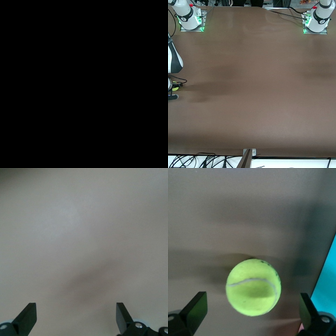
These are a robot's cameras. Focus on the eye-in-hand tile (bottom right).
Q1. How far are the pincers' tips from the tennis ball seen at (253, 287)?
A1. Approx. 10 millimetres.

